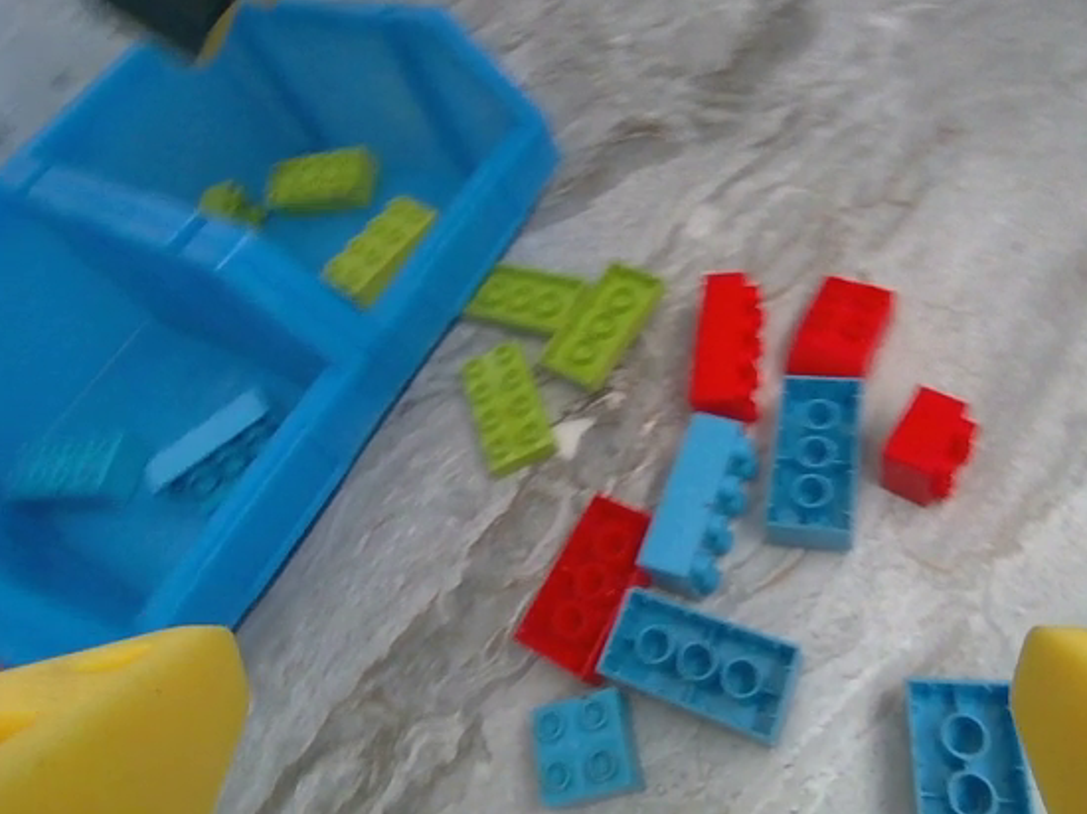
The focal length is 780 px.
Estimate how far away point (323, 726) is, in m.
0.311
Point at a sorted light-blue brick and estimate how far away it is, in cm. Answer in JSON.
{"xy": [730, 674], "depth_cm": 26.2}
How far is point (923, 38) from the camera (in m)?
0.424
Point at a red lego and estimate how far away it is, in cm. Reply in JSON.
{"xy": [568, 621], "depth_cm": 28.6}
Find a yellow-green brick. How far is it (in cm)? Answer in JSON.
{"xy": [510, 417], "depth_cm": 35.4}
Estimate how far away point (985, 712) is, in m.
0.234
